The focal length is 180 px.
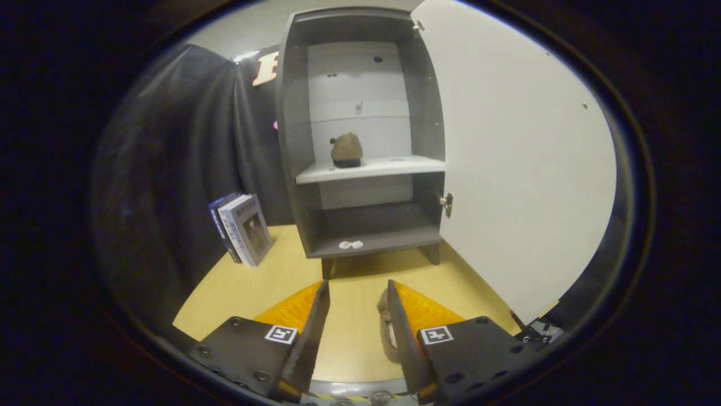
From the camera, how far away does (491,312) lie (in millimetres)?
283

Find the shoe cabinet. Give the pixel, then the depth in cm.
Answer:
(293, 129), 35.4 cm

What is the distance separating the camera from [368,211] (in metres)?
0.624

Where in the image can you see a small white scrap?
(347, 245)

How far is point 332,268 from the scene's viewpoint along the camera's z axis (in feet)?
1.613

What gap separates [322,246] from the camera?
43.1cm

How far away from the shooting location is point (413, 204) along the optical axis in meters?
0.648

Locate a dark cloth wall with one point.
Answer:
[186,141]

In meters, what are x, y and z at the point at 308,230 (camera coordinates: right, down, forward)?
(-0.135, 0.054, 0.419)

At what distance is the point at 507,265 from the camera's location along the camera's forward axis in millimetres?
219

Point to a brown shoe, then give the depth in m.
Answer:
[345,151], 0.379 m

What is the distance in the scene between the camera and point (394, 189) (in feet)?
2.220

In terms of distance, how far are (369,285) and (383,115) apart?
61.8cm

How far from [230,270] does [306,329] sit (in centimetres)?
62.2

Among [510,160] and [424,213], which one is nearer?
[510,160]

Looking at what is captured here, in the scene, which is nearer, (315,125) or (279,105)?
(279,105)

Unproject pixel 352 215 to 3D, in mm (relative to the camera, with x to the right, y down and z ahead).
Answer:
(-44, 20, 601)

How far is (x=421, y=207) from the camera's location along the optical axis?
0.611 m

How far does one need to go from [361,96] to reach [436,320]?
2.281 feet

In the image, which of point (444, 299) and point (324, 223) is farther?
point (324, 223)
